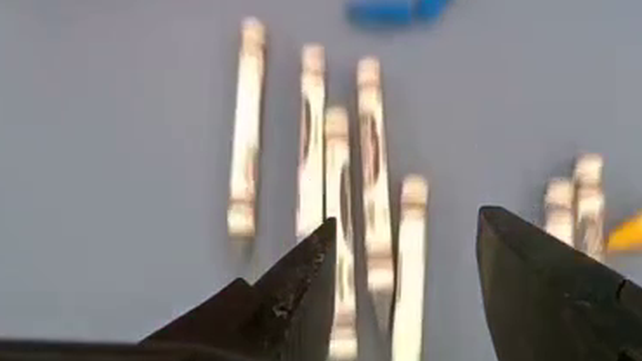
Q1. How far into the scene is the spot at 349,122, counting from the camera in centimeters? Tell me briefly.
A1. Its depth is about 19.5 centimeters.

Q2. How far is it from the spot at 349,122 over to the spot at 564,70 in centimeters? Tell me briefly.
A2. I'd say 8.1 centimeters.

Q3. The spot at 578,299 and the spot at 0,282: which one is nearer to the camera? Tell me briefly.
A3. The spot at 578,299 is closer to the camera.

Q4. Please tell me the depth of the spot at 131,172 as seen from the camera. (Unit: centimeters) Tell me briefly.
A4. Estimated at 19.3 centimeters.

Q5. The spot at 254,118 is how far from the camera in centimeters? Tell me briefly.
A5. Looks like 19.0 centimeters.

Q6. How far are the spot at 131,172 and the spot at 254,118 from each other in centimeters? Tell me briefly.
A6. Just about 4.6 centimeters.

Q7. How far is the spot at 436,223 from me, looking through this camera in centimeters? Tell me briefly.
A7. Roughly 18.1 centimeters.

